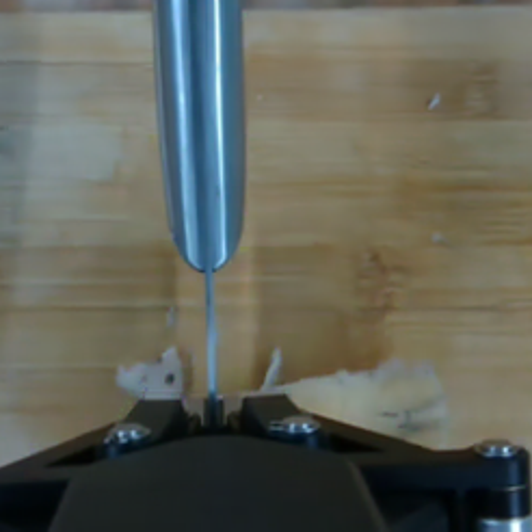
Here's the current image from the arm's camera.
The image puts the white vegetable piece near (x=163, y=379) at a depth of 0.306 m.
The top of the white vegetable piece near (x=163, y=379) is 0.022 m above the table.
